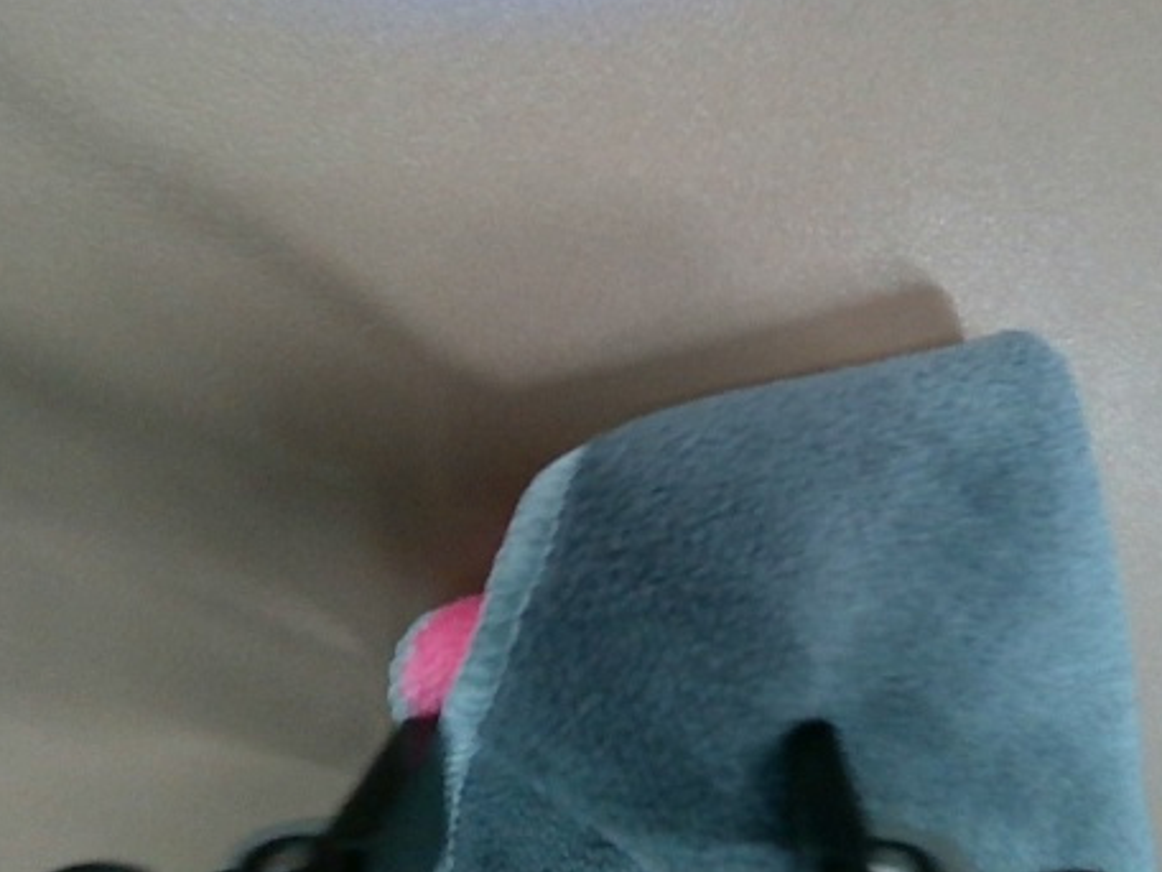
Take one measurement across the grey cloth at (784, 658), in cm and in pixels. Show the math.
True size: about 10.9 cm
Opposite edges: (444, 713), (1118, 606)
Size in the image = sqrt((1118 - 444)^2 + (713 - 606)^2) = 682 px
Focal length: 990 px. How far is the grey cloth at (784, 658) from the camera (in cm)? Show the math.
Distance from the camera = focal length * true size / size in the image = 990 * 10.9 / 682 = 15.8 cm
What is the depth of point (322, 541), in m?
0.146
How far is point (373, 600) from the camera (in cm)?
15.1
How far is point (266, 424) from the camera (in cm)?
13.8
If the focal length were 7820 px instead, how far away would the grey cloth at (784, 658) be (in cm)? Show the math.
Distance from the camera = focal length * true size / size in the image = 7820 * 10.9 / 682 = 125.0 cm
